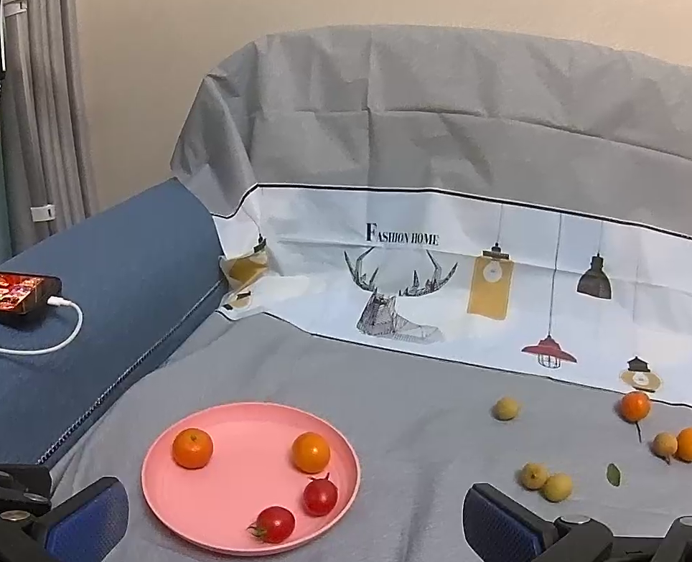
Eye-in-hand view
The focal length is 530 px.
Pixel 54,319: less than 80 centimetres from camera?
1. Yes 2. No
1
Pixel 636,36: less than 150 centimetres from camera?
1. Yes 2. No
1
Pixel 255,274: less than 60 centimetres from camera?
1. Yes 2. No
2
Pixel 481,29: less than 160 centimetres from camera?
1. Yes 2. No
1
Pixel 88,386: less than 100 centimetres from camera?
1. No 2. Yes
2
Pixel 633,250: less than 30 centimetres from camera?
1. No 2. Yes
1
